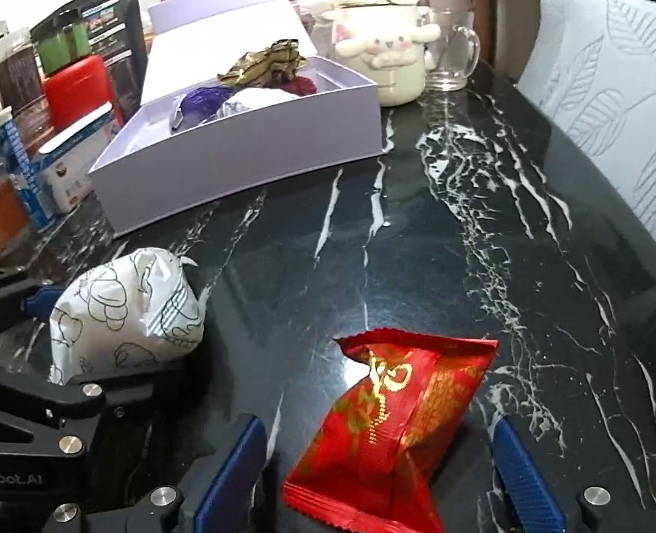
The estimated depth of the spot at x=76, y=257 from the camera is 258 millimeters.
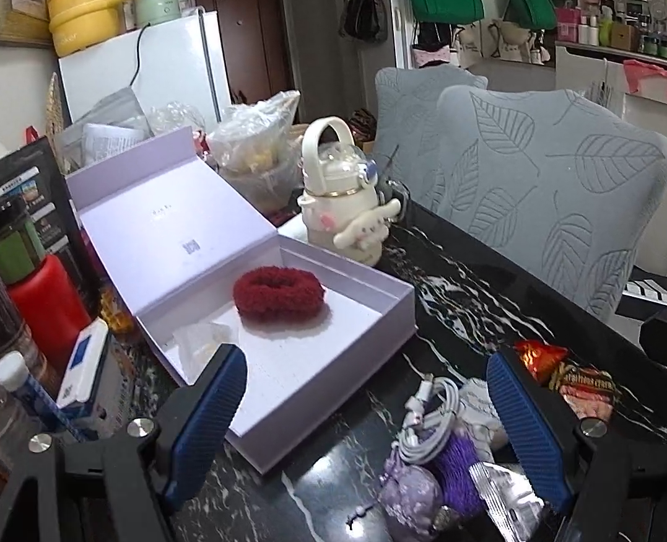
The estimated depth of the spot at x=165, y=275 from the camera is 429 millimeters.
